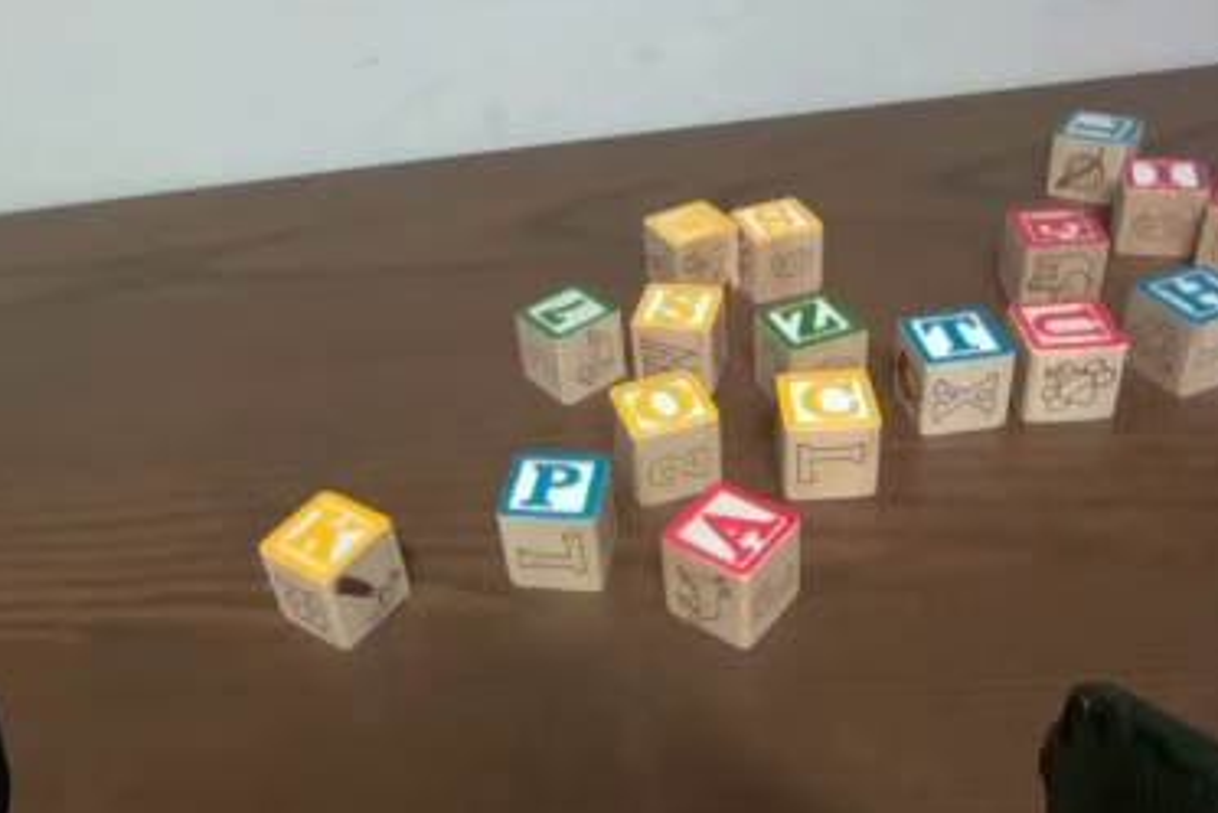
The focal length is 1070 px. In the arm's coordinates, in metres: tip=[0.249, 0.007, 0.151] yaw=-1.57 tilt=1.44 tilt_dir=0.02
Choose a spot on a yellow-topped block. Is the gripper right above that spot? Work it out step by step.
Yellow-topped block: at (334, 566)
Spot straight below the gripper: below the image
Gap right in the image ~ -0.069 m
Gap up in the image ~ 0.163 m
Image right, in the arm's axes = (cos(yaw), sin(yaw)) = (cos(-1.57), sin(-1.57)) = (0.001, -1.000)
Image up, in the arm's axes = (-sin(yaw), cos(yaw)) = (1.000, 0.001)
Move = gap right * image right + gap up * image up = -0.069 * (0.001, -1.000) + 0.163 * (1.000, 0.001) = (0.163, 0.069) m
Target = tip + move = (0.249, 0.007) + (0.163, 0.069) = (0.412, 0.076) m
Distance to move = sqrt(0.163**2 + 0.069**2) = 0.177 m
Lined up (within 0.02 m)? 0.177 >= 0.02, so no
